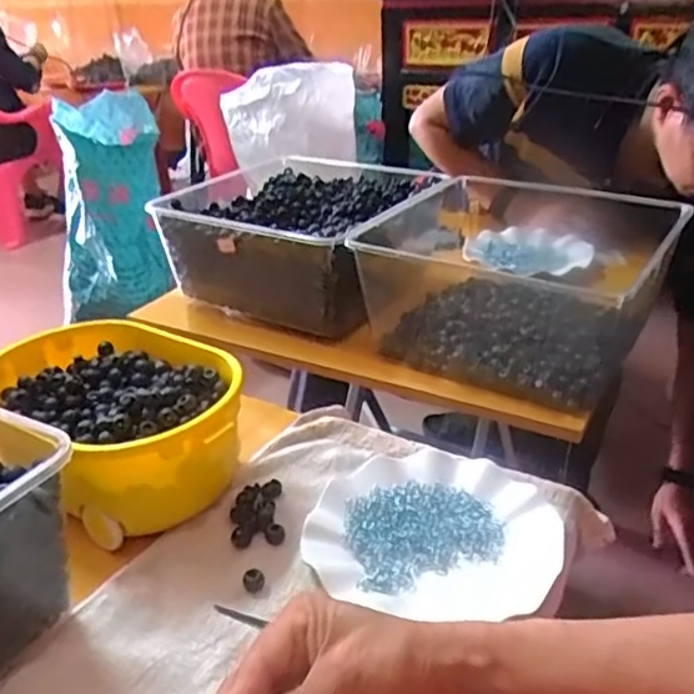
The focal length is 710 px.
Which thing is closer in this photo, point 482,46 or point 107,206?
point 107,206

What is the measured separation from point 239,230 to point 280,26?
4.903 ft

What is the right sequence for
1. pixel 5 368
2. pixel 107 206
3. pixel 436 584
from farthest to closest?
pixel 107 206 → pixel 5 368 → pixel 436 584

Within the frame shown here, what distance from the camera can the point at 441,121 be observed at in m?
1.139

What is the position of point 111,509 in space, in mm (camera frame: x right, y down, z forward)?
(-178, 123, 536)

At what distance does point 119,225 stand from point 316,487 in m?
1.160

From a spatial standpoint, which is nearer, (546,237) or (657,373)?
(546,237)

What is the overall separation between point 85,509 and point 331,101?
122.7cm

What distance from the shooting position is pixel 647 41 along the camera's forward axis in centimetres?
165.3

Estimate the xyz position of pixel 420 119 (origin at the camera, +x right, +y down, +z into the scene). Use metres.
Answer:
(0.118, -0.368, 1.148)

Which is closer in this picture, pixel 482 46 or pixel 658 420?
pixel 658 420

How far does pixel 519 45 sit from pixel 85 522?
36.27 inches

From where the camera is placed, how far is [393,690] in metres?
0.353

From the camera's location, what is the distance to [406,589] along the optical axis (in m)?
0.504

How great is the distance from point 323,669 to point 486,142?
94.5 cm

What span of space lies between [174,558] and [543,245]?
30.44 inches

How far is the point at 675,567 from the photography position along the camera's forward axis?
3.894 ft

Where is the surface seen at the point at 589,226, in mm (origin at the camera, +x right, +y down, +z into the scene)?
(397, -197, 1162)

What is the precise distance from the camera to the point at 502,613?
19.67 inches

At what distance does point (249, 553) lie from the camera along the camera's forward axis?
1.768 ft

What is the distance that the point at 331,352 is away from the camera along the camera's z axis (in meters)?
0.814

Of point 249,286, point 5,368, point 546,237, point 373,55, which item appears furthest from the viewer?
point 373,55

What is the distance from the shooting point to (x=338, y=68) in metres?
1.584
